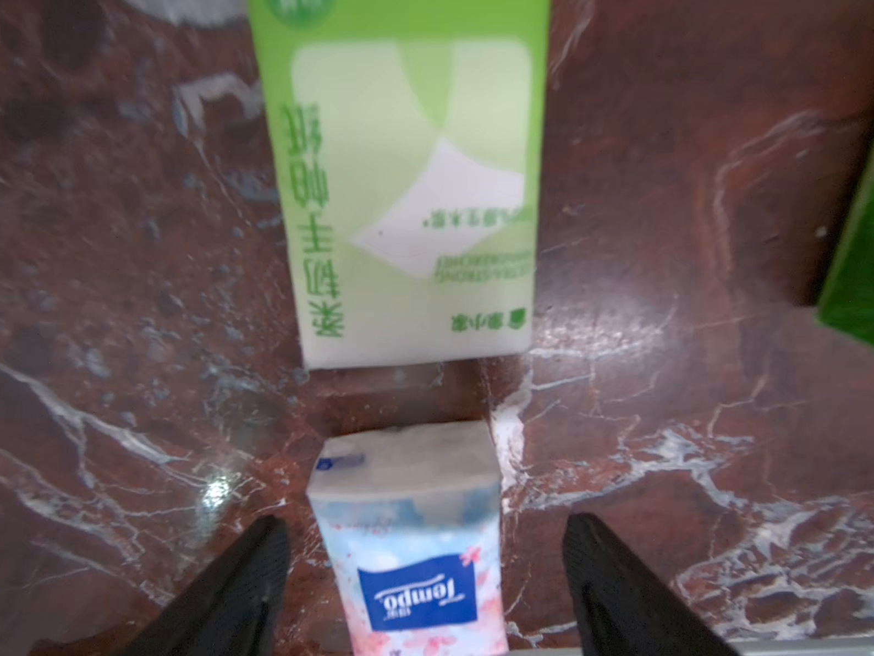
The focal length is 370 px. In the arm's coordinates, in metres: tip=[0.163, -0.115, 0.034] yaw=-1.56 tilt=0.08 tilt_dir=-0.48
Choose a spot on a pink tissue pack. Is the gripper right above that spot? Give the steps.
Pink tissue pack: at (408, 544)
Spot straight below the gripper: (424, 512)
Error right in the picture ≈ -0.004 m
Error up in the picture ≈ -0.010 m
Picture right, in the arm's axes = (cos(yaw), sin(yaw)) = (cos(-1.56), sin(-1.56)) = (0.011, -1.000)
Picture up, in the arm's axes = (-sin(yaw), cos(yaw)) = (1.000, 0.011)
Move = error right · picture right + error up · picture up = -0.004 · (0.011, -1.000) + (-0.010) · (1.000, 0.011) = (-0.010, 0.004) m
New position = tip + move = (0.163, -0.115) + (-0.010, 0.004) = (0.153, -0.111) m
Distance to move = √((-0.010)² + 0.004²) = 0.011 m
Lined up (within 0.02 m)? 0.011 < 0.02, so yes
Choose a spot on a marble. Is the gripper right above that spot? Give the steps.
Marble: at (70, 283)
Spot straight below the gripper: (424, 512)
Error right in the picture ≈ -0.095 m
Error up in the picture ≈ 0.054 m
Picture right, in the arm's axes = (cos(yaw), sin(yaw)) = (cos(-1.56), sin(-1.56)) = (0.011, -1.000)
Picture up, in the arm's axes = (-sin(yaw), cos(yaw)) = (1.000, 0.011)
Move = error right · picture right + error up · picture up = -0.095 · (0.011, -1.000) + 0.054 · (1.000, 0.011) = (0.053, 0.096) m
New position = tip + move = (0.163, -0.115) + (0.053, 0.096) = (0.216, -0.019) m
Distance to move = √(0.053² + 0.096²) = 0.110 m
Lined up (within 0.02 m)? 0.110 ≥ 0.02, so no
